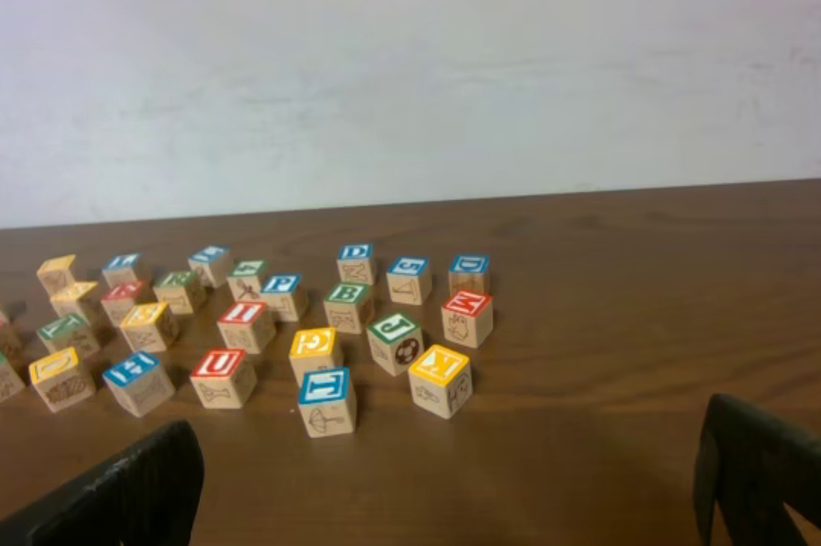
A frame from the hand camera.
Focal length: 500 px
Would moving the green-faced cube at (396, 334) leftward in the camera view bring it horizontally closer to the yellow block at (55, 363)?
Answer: Yes
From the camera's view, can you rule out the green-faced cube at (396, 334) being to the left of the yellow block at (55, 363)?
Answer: Yes
